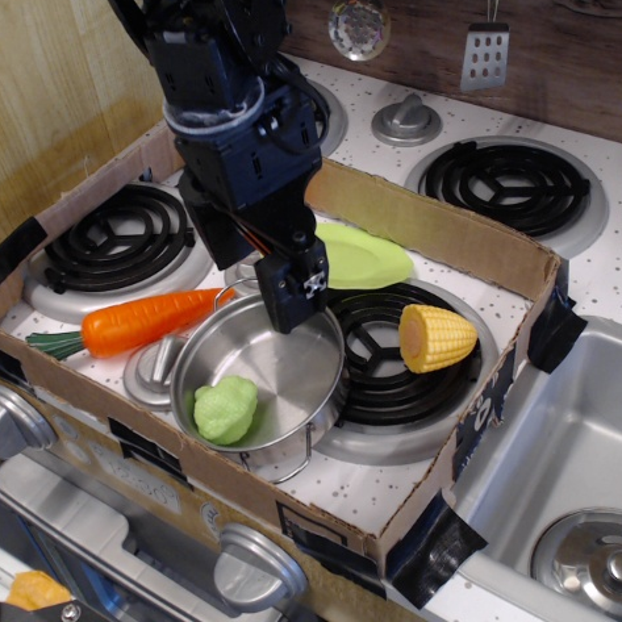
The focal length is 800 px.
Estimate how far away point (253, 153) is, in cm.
31.4
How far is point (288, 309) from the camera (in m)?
0.34
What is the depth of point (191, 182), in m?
0.37
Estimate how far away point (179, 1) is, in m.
0.28
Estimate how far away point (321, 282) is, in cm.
32.8
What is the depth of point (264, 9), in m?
0.28
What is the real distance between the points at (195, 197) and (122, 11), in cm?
10.4
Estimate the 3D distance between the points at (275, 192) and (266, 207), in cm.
0.9
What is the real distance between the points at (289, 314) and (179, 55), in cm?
12.0
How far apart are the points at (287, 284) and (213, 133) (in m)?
0.07
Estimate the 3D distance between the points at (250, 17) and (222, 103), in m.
0.03
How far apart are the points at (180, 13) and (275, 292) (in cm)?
11.4
